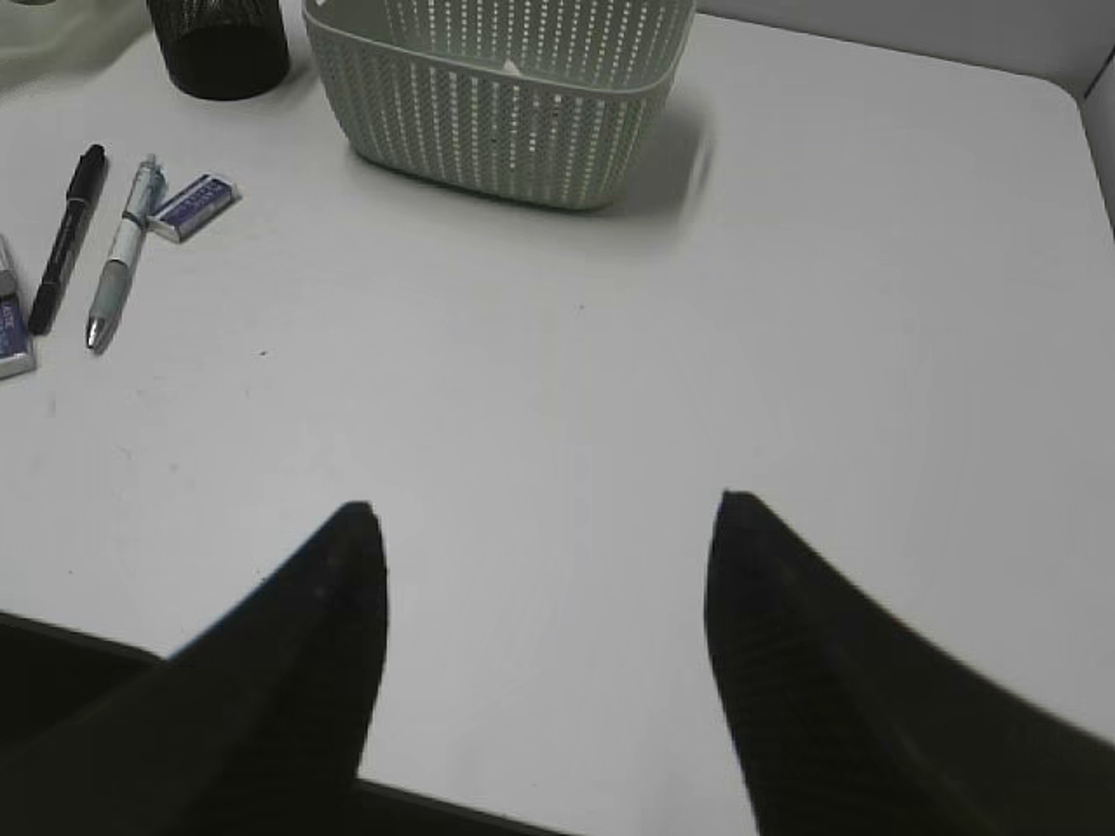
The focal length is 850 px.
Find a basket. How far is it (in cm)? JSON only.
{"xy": [520, 100], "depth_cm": 43.8}
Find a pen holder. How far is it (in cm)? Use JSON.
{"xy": [222, 47], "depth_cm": 52.5}
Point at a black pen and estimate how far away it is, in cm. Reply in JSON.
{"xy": [82, 190], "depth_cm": 47.0}
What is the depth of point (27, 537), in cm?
35.6
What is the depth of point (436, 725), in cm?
32.2
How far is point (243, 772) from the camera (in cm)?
6.5
